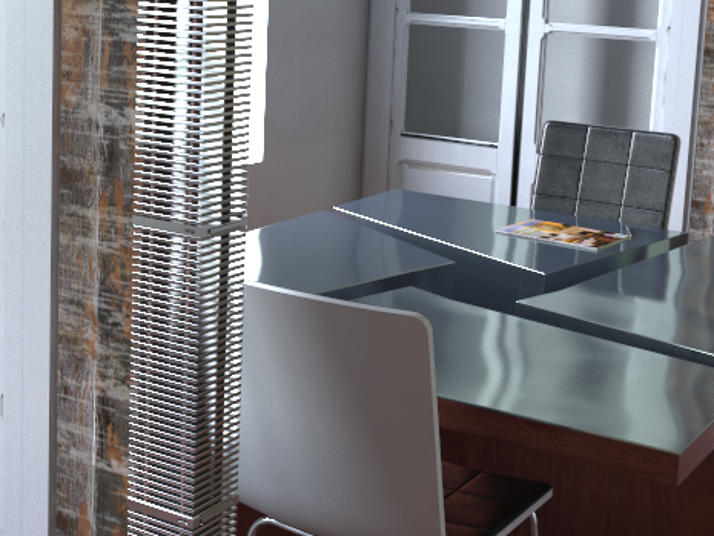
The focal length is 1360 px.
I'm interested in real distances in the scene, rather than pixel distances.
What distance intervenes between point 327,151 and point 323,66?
12.8 inches

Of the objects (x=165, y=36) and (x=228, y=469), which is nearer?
(x=165, y=36)

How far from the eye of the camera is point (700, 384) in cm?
263

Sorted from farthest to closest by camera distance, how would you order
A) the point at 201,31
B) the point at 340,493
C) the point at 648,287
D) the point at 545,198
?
1. the point at 545,198
2. the point at 648,287
3. the point at 340,493
4. the point at 201,31

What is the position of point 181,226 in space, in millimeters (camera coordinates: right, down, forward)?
(-227, -54, 1752)

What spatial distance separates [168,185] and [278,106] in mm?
2980

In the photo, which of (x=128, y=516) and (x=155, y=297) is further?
(x=128, y=516)

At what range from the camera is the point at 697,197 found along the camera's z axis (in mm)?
4629

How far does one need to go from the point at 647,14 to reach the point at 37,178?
3489 mm

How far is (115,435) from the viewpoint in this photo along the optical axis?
1911mm

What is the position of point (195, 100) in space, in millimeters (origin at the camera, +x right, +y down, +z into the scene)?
(-204, -212, 1704)

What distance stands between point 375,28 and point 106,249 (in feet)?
11.1

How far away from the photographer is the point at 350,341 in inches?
83.2

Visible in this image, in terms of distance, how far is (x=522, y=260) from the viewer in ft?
11.6

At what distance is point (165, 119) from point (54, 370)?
0.46 meters

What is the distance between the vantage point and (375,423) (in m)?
2.16

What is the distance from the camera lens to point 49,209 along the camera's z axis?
1.91 metres

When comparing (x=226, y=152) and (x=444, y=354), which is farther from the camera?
(x=444, y=354)

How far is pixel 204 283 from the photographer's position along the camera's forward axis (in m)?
1.77

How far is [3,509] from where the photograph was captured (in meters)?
2.07

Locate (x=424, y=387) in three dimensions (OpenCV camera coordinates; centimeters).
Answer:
(10, 18, 209)

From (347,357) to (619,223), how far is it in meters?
2.09

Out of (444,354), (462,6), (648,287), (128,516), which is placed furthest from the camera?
(462,6)
